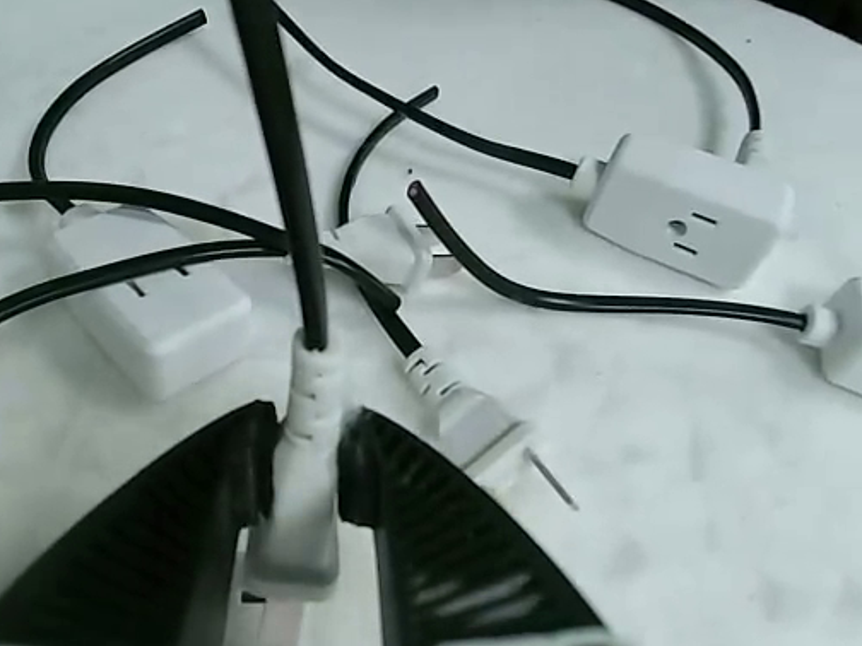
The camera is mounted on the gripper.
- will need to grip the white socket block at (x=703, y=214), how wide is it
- 3 cm
